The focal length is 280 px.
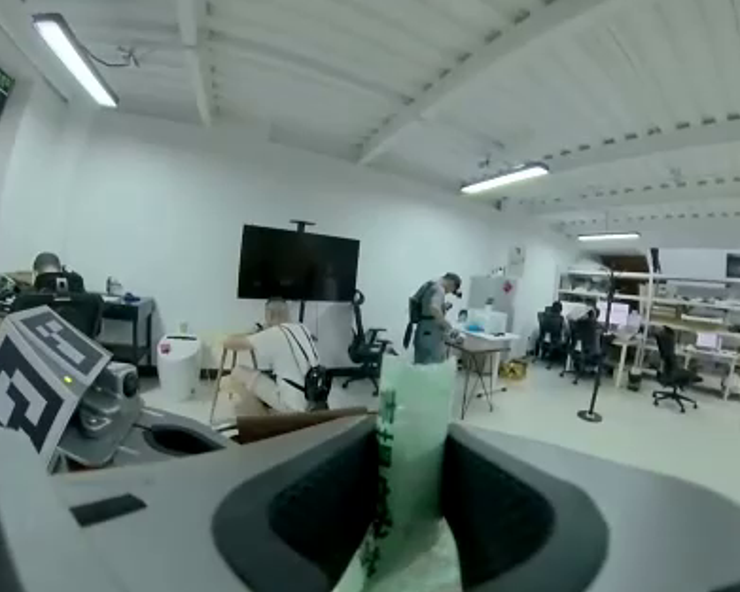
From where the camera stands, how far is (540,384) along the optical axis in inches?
134.80

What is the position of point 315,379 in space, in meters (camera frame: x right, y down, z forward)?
(-0.418, 0.626, 2.128)

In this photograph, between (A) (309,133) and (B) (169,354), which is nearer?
(B) (169,354)

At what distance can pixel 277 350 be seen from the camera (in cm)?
217.3

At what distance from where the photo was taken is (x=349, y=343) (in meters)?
3.518

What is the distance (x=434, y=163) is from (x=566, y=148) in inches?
63.01

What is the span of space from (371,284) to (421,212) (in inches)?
45.39

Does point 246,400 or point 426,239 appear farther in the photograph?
point 426,239

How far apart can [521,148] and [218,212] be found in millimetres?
3284

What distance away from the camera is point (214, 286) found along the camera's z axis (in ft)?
9.492

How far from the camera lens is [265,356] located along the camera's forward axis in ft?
7.211

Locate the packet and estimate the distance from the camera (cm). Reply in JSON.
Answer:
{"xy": [413, 487], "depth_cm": 9.4}

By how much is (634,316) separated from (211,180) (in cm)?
582.8

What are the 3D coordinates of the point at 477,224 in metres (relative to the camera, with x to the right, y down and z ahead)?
(1.571, -1.055, 3.883)

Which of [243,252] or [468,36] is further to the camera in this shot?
[243,252]

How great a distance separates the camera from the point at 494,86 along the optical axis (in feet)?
5.464

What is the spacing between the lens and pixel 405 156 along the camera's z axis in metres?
3.225

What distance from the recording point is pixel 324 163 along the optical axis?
312.6 centimetres
